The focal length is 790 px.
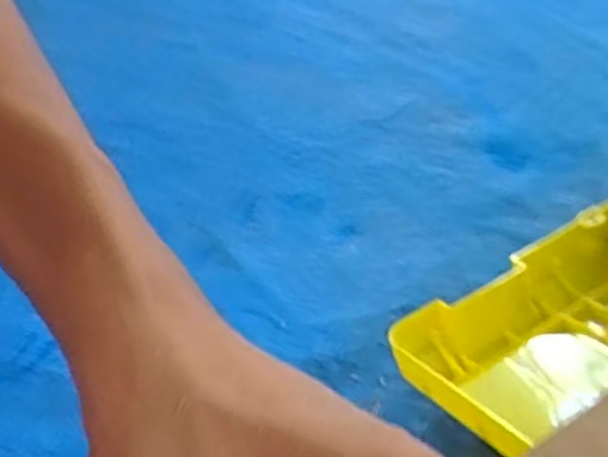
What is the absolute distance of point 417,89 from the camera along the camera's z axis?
817 millimetres

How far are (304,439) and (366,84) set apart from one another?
0.667 meters

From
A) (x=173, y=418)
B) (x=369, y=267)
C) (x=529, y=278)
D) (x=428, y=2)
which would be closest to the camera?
(x=173, y=418)

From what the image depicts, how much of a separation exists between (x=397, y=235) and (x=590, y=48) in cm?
38.6

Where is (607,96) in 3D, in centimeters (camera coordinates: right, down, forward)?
(32.4, -14.1, 83.1)

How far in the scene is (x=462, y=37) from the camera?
893 mm

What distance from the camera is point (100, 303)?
0.197 metres

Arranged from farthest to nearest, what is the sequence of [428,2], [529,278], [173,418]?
[428,2]
[529,278]
[173,418]

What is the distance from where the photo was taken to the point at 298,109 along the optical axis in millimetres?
781

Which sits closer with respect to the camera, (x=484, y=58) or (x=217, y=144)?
(x=217, y=144)

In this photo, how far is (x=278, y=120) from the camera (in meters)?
0.770

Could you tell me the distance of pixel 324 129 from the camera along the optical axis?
756mm

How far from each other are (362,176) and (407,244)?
0.095 metres

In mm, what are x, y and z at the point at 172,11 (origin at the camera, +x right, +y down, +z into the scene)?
(-159, -262, 958)

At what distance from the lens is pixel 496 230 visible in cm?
68.2

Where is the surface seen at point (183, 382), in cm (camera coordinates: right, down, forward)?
(-2.8, 3.5, 18.3)

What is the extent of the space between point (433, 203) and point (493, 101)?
16.8cm

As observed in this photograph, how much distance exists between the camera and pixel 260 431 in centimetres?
18.0

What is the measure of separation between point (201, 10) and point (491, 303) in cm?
53.8

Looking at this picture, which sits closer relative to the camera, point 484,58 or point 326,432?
point 326,432

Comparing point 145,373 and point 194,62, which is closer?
point 145,373

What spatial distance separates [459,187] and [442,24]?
0.948ft

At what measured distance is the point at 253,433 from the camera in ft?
0.589
